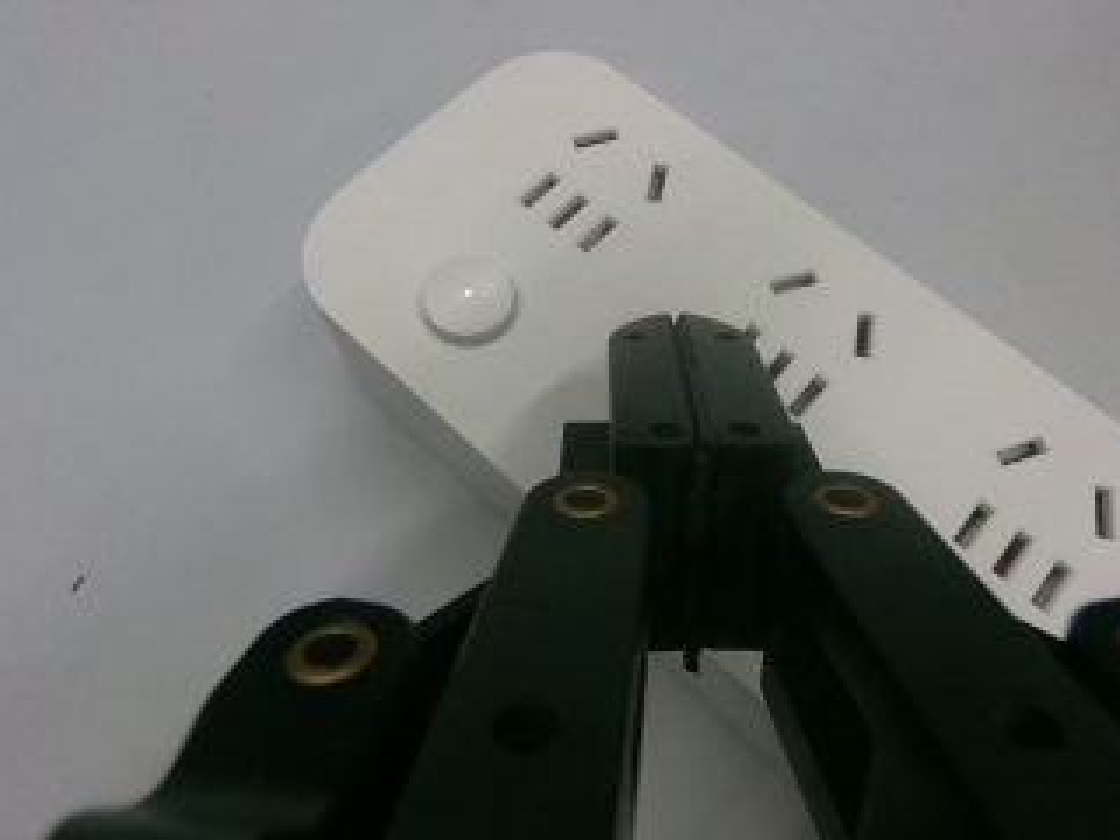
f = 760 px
Before I do anything, I need to know how wide the round button is. I need it in cm. Digits only.
Answer: 1.4
What's the distance to the round button from the camera position? I need it in cm. Digits only.
Answer: 11.6
Checking: how far is the strip from my camera right now? I need it in cm. Digits only.
Answer: 11.6
